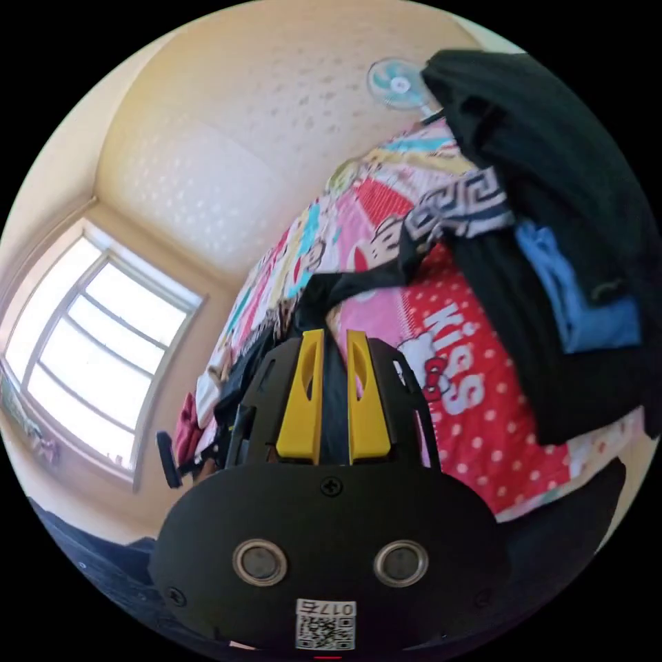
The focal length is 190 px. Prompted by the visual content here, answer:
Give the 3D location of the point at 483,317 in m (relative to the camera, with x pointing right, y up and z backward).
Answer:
(0.141, 0.018, -0.145)

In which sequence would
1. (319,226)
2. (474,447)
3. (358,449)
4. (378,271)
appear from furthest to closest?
(319,226)
(378,271)
(474,447)
(358,449)

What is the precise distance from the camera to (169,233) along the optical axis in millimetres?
1359

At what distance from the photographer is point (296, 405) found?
0.240 ft

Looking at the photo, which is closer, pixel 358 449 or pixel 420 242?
pixel 358 449

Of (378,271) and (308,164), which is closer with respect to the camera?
(378,271)

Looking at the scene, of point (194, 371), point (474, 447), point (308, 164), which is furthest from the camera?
point (194, 371)

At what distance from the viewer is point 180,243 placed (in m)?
1.469

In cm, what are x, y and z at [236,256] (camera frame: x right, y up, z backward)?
(-88.4, 75.7, -162.1)

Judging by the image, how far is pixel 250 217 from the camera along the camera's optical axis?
1.324m

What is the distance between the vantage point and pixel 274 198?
1208 millimetres

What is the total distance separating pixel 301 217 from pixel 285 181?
1.051 feet

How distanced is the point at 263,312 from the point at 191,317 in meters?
1.352

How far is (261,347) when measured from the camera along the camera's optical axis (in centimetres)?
43.0

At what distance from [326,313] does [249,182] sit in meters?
1.448

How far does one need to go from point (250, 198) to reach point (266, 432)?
1.688m

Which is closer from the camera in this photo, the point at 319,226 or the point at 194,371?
the point at 319,226

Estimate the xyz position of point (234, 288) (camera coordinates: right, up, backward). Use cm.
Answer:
(-102.5, 51.9, -189.6)

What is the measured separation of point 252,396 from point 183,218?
208.0 cm

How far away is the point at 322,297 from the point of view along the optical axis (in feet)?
1.182

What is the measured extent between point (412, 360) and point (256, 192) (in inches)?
63.55

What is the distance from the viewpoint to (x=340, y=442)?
0.188 m

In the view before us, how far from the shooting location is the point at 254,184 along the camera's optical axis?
1.112 m
